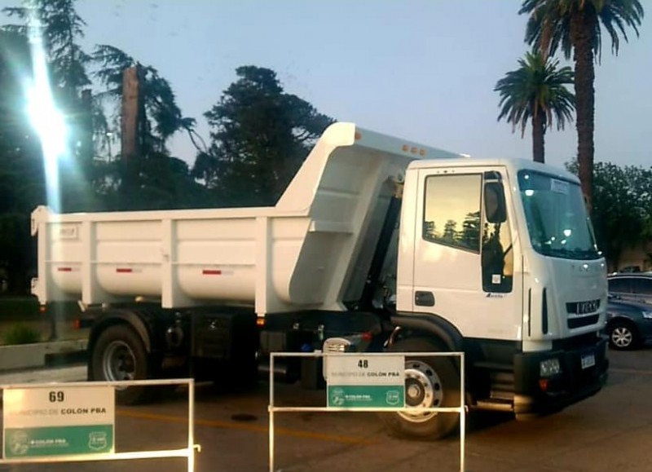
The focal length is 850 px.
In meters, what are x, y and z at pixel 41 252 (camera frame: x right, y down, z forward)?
(-3.91, 0.22, 11.73)

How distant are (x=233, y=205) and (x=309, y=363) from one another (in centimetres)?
2583

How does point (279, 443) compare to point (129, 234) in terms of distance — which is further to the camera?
point (129, 234)

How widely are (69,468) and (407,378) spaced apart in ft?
10.9

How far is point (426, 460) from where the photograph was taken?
7.98 metres

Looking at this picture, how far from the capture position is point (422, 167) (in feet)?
28.6

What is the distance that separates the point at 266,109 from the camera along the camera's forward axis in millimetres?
44281

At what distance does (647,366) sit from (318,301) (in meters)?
8.14

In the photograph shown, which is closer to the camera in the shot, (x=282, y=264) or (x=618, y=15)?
(x=282, y=264)

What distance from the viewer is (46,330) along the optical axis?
18.2 metres

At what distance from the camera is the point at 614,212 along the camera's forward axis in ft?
182

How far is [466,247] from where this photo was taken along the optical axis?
8328mm

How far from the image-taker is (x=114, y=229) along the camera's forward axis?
10930 millimetres

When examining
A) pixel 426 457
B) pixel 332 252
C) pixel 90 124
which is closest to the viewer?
pixel 426 457

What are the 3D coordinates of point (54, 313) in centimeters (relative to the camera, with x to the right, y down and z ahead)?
(-407, 116, 1278)

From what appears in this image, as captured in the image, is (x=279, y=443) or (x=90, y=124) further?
(x=90, y=124)

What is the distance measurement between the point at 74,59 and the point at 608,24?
18.8m

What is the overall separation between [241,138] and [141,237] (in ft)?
107

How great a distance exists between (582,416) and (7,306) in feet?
68.3

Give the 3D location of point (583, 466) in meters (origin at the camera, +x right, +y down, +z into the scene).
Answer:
(2.37, 2.13, 7.89)

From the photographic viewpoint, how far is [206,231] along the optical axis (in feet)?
32.8

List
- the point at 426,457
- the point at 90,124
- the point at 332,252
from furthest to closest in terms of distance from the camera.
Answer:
the point at 90,124 > the point at 332,252 > the point at 426,457

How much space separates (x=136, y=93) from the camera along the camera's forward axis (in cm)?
2100
